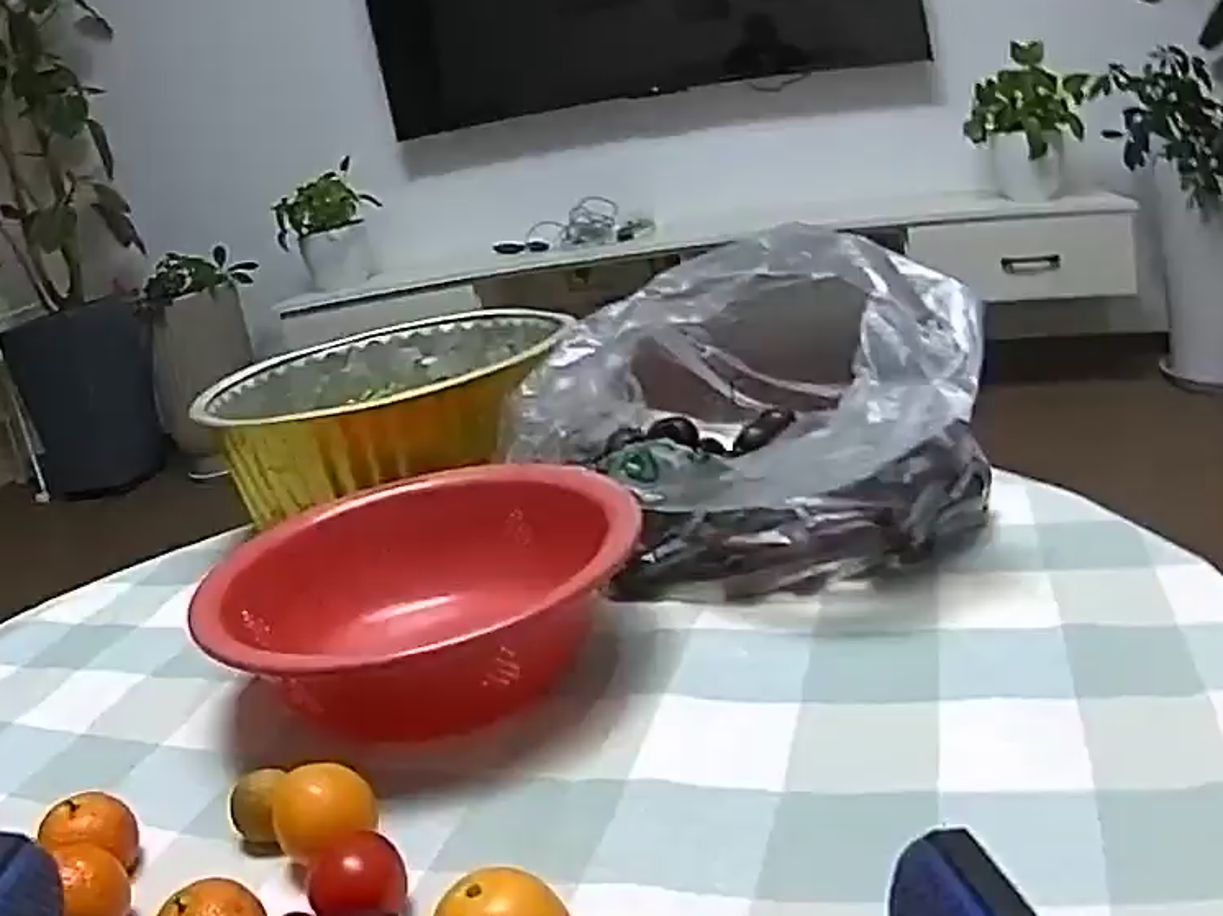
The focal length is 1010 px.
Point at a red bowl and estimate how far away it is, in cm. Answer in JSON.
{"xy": [410, 608], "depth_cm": 50.4}
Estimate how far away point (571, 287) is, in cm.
246.1
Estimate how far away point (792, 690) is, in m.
0.373
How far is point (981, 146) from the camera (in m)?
2.047
